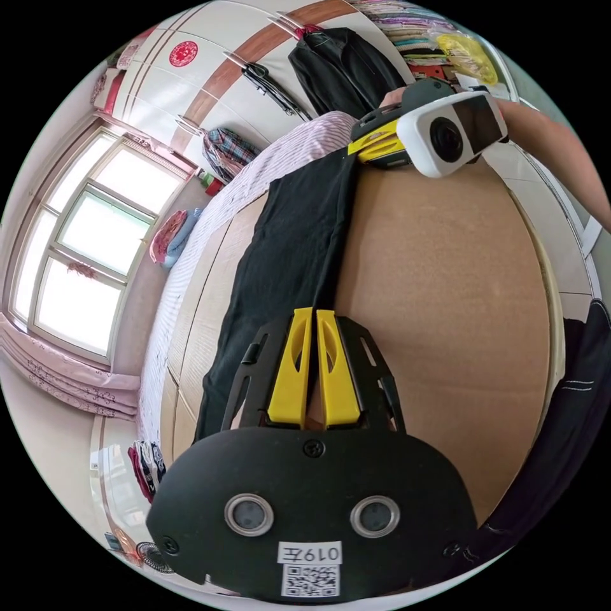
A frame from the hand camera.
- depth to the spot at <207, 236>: 100 centimeters
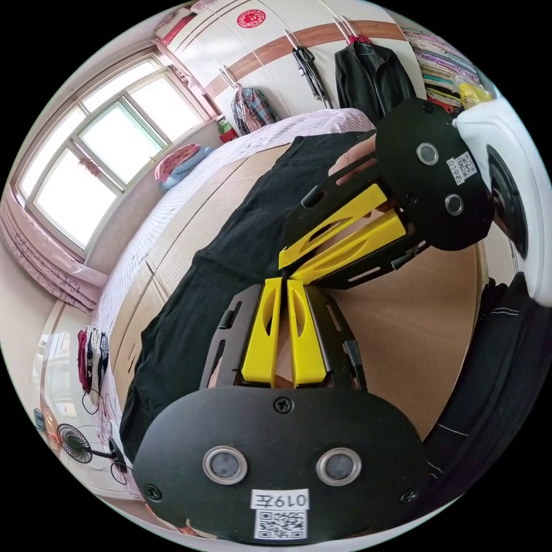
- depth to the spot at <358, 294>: 21 centimeters
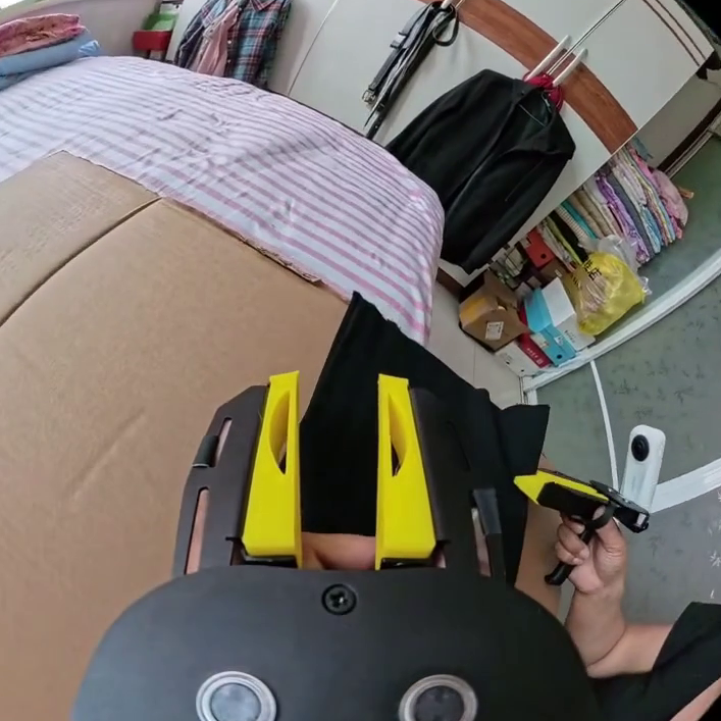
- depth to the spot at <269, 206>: 38 centimeters
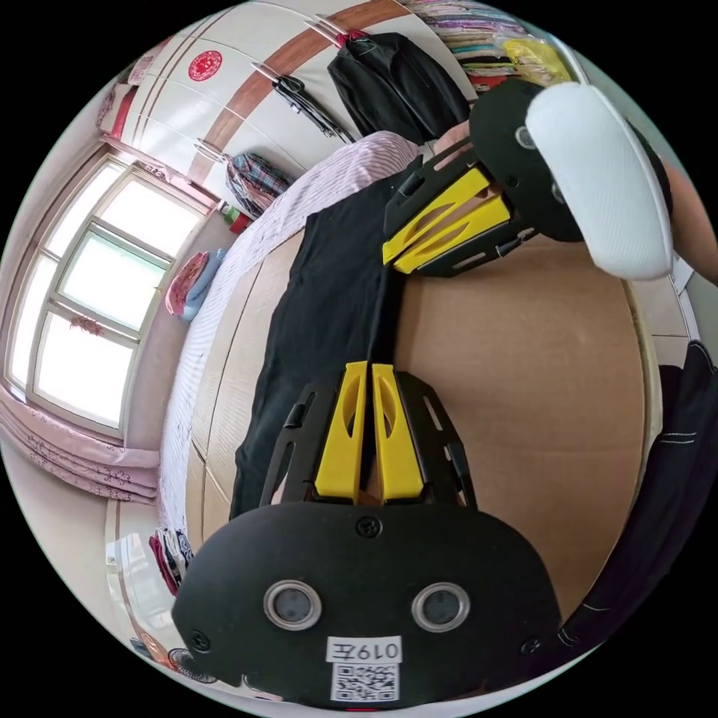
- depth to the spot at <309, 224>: 44 centimeters
